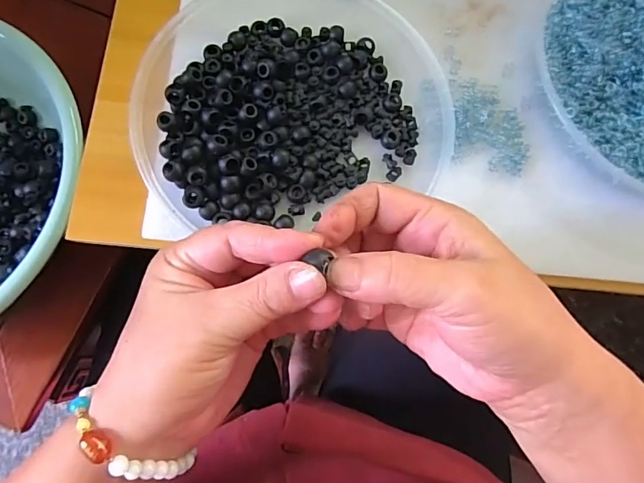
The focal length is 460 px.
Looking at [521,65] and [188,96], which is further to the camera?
[521,65]

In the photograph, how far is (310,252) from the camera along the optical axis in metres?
0.20

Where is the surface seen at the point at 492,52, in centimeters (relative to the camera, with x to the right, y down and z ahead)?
(15.3, -17.1, 40.8)

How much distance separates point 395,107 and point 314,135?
0.07 metres

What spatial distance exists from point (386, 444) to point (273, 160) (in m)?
0.21

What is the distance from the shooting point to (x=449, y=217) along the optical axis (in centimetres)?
21.8

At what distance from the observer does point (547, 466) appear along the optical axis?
240 millimetres

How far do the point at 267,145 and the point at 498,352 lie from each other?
0.23 meters

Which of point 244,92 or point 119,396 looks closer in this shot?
point 119,396

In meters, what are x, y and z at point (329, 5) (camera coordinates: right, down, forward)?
(0.006, -0.203, 0.384)

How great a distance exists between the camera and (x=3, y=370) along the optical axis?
420 mm

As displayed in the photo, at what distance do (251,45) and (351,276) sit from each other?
26.5 centimetres

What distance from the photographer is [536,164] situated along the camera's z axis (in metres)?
0.38

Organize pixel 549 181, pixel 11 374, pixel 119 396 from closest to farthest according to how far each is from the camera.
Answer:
pixel 119 396 < pixel 549 181 < pixel 11 374

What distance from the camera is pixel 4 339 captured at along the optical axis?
0.43m

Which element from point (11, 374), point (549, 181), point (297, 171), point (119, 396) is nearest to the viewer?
point (119, 396)

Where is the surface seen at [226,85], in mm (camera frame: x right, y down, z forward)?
(-75, -123, 353)

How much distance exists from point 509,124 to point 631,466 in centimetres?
26.3

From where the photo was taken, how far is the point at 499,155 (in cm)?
38.1

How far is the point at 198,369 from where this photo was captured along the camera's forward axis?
200 mm

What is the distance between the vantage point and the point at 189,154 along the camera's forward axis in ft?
1.11

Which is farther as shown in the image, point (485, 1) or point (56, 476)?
point (485, 1)

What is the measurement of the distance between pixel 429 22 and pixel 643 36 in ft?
0.58
